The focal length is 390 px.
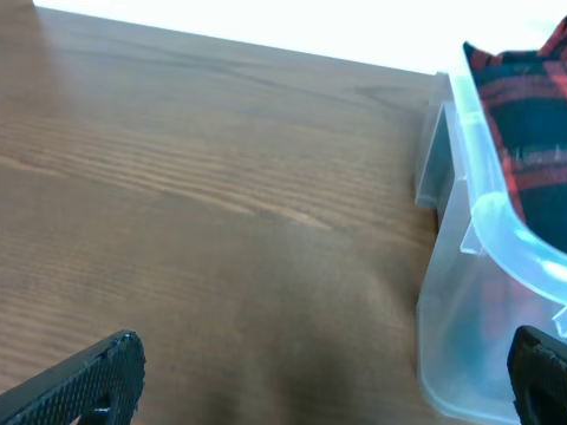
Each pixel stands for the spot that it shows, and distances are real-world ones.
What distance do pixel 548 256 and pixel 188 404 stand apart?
0.581 feet

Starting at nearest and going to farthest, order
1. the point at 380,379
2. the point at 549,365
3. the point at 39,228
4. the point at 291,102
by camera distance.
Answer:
the point at 549,365 → the point at 380,379 → the point at 39,228 → the point at 291,102

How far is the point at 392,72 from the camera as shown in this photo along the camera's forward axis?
20.54 inches

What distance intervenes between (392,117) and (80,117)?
1.057 feet

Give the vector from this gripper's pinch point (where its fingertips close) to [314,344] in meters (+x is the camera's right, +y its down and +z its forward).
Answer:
(0.011, 0.043, 0.128)

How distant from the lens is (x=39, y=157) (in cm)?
33.7

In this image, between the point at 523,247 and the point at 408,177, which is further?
the point at 408,177

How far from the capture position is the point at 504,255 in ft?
0.347

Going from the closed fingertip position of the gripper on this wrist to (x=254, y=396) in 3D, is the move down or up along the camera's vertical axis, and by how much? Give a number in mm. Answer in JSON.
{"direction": "down", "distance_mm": 62}

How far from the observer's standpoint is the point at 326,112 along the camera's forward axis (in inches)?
16.79

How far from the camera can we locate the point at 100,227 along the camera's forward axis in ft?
0.929

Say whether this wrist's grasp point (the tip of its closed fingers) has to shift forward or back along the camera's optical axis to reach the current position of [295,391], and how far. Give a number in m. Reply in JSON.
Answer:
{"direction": "forward", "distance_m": 0.108}

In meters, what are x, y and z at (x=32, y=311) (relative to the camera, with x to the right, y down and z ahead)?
(-0.144, 0.057, 0.233)

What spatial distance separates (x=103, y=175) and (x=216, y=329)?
17.5cm

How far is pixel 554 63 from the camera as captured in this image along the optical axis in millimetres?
254

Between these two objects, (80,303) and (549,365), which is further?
(80,303)

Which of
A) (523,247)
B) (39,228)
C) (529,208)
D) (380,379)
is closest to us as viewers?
(523,247)

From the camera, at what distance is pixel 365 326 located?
0.232 metres

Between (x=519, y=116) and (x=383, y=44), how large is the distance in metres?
0.344

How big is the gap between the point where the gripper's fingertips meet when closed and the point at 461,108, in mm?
131

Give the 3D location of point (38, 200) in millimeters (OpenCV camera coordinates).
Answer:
(-181, -9, 300)

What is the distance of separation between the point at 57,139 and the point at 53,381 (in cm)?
33.9

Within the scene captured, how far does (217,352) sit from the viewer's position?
0.218m

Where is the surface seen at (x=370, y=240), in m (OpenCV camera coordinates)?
(0.066, 0.021, 0.285)

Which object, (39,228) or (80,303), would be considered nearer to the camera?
(80,303)

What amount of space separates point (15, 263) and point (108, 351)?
21.5 cm

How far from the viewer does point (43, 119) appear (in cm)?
37.9
